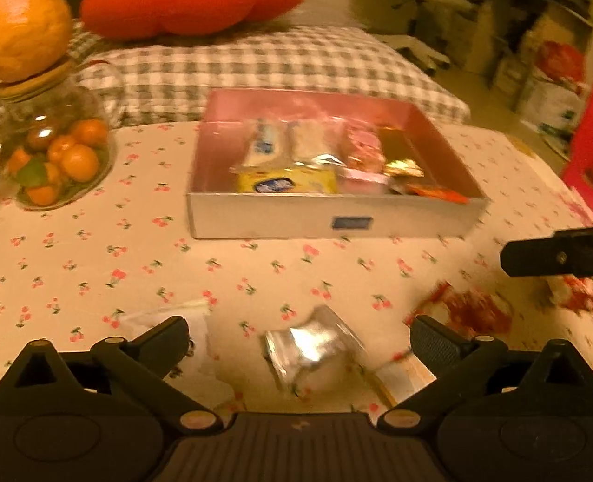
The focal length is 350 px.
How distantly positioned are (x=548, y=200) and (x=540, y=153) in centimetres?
122.5

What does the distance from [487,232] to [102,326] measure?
0.346 meters

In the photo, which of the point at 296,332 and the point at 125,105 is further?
the point at 125,105

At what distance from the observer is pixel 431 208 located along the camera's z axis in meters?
0.265

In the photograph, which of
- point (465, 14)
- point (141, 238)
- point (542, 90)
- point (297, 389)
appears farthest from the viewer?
point (465, 14)

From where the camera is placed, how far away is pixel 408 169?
344 millimetres

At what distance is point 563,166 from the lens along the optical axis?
3.951ft

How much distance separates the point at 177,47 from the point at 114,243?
29.2 cm

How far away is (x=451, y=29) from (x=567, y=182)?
2047 mm

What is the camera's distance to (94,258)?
0.800 ft

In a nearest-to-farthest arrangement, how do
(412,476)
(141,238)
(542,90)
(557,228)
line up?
(412,476)
(141,238)
(557,228)
(542,90)

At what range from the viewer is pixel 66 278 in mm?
227

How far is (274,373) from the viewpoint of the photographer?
7.90 inches

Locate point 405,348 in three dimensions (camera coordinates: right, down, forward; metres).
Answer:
(0.073, 0.072, 0.215)

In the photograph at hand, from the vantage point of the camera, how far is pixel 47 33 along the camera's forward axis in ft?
0.616

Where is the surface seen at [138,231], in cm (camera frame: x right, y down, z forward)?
(-13.2, -0.8, 26.9)

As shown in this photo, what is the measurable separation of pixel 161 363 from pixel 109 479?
0.066 m

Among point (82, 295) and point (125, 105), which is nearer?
point (82, 295)

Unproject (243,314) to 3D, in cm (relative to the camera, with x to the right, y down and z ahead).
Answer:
(-3.6, 5.0, 22.7)

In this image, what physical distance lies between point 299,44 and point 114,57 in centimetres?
25.7

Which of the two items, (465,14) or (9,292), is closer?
(9,292)

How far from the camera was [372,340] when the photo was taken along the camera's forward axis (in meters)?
0.219

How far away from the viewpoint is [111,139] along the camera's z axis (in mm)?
322
